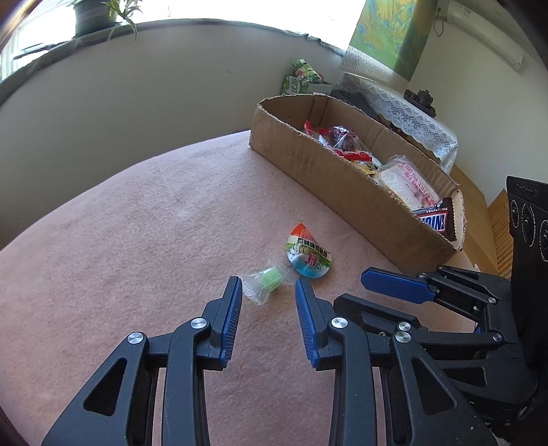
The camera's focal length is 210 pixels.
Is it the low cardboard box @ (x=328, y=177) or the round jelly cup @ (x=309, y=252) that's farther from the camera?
the low cardboard box
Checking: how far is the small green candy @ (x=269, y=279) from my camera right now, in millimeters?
142 mm
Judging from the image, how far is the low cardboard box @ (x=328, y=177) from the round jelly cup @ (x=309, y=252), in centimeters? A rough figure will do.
8 cm
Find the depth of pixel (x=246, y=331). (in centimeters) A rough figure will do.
13 cm
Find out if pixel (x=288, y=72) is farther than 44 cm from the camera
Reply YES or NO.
YES
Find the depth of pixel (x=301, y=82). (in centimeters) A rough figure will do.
66 cm
